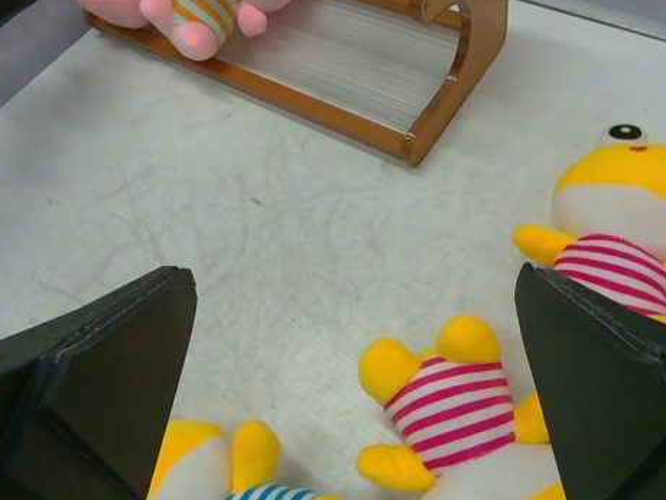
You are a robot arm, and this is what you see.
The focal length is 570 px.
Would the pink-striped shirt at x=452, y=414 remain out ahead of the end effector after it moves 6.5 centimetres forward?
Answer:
no
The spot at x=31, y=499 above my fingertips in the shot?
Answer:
no
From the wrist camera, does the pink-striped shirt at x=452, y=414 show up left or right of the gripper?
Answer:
right
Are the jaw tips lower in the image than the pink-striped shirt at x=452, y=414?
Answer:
no
